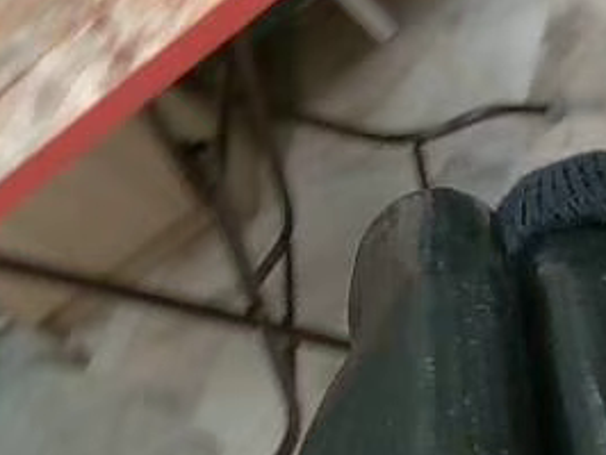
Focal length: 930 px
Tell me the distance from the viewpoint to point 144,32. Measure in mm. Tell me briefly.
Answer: Roughly 541 mm from the viewpoint.
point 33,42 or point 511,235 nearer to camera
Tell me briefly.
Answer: Should be point 511,235.
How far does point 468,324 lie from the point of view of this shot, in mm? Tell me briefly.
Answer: I'd say 69 mm.
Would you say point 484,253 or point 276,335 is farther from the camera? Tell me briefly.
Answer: The more distant is point 276,335.
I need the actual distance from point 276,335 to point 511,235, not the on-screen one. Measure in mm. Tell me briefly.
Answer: 910 mm
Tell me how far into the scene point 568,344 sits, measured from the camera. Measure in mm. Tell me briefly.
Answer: 67 mm, roughly.
